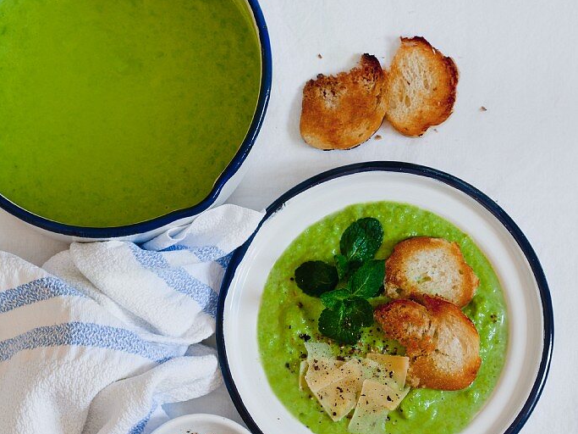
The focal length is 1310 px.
Question: What gripper opening do I need for the toasted bread slice at pixel (434, 342), in inches? A rough figure will do. Just the number.
Answer: 2

Question: What depth would a depth sensor at the camera report for the parmesan shaving at pixel (375, 408), in inches? A rough figure will do. Just the number.
Answer: 31

Question: Distance of the white bowl with blue rim from the lens, in inches? A rough figure will do. Just the number.
Answer: 31

